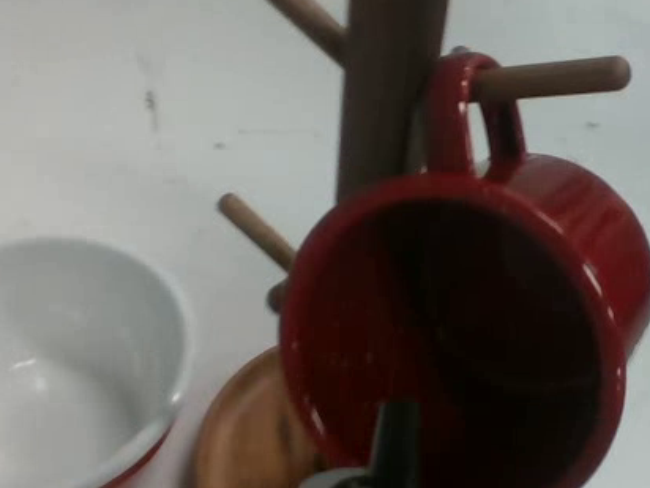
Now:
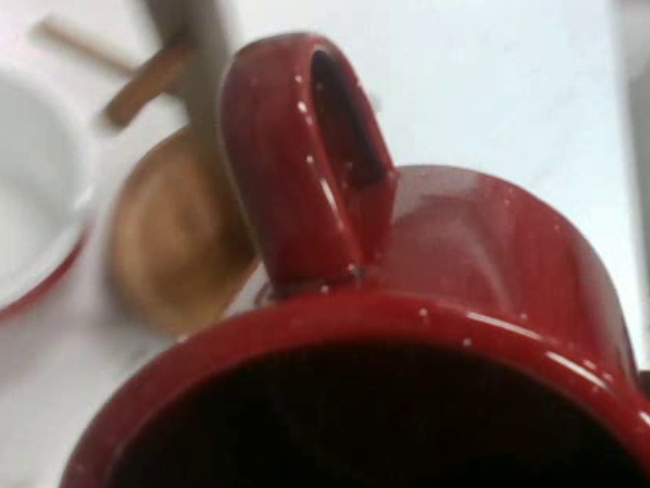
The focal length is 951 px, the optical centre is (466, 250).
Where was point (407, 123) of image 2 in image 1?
hidden
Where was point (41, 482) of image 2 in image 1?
out of view
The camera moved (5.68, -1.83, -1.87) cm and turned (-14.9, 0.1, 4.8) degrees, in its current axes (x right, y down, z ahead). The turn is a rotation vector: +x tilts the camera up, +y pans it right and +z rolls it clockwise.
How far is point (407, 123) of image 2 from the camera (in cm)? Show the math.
In image 1: hidden, so can't triangulate
Depth by eye ≈ 58.6 cm
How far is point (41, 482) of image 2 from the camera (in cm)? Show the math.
In image 1: out of view, so can't triangulate
Depth by eye ≈ 47.5 cm
